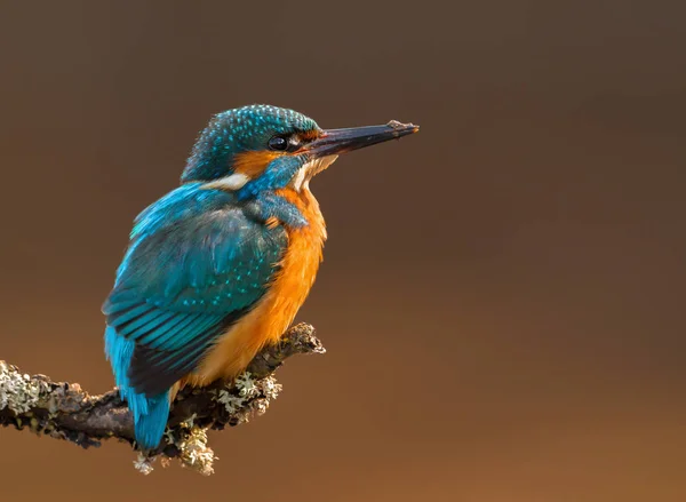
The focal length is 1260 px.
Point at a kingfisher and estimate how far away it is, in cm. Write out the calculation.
Location: (222, 256)
Edge pixels: (136, 438), (311, 119)
Size in pixels = √((311 - 136)² + (438 - 119)²) = 364 px
Physical size ≈ 12.4 cm
Depth = focal length · physical size / size in pixels = 1260 · 12.4 / 364 = 42.9 cm
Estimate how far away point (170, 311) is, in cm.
41.7
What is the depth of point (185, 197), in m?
0.446
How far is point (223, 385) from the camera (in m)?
0.420
